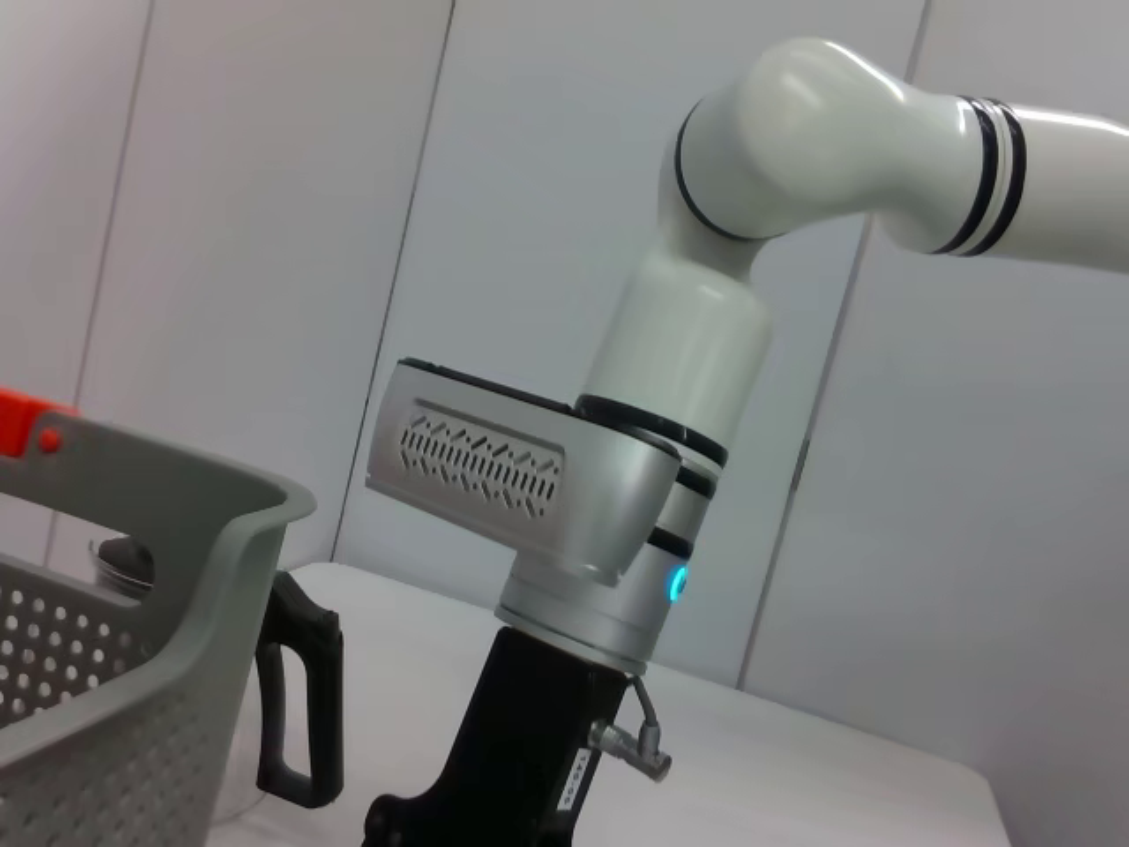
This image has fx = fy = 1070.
the black handle at pixel <295, 625> compared to the grey-green storage bin at pixel <119, 689>, nearer: the grey-green storage bin
the black handle at pixel <295, 625> measured width: 40 mm
the black handle at pixel <295, 625> estimated length: 104 mm
